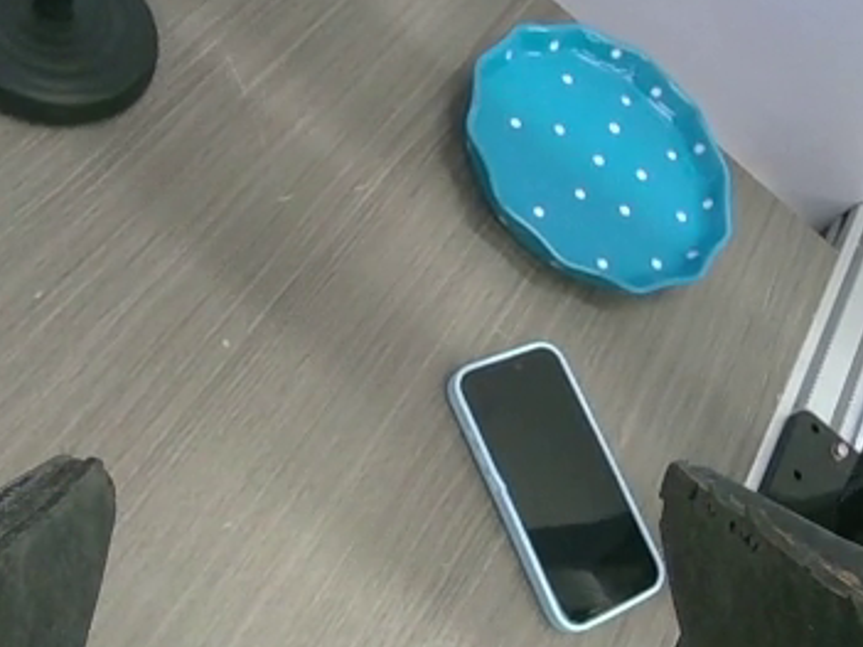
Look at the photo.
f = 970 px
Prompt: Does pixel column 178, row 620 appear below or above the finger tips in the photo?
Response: below

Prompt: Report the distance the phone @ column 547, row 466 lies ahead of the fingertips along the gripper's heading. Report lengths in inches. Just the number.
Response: 8.2

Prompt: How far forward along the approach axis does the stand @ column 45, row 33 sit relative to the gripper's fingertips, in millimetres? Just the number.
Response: 359

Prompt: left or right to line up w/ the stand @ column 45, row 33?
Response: left

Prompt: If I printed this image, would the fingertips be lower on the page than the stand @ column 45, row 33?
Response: yes

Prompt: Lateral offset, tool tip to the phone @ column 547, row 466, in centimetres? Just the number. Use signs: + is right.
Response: 8.1

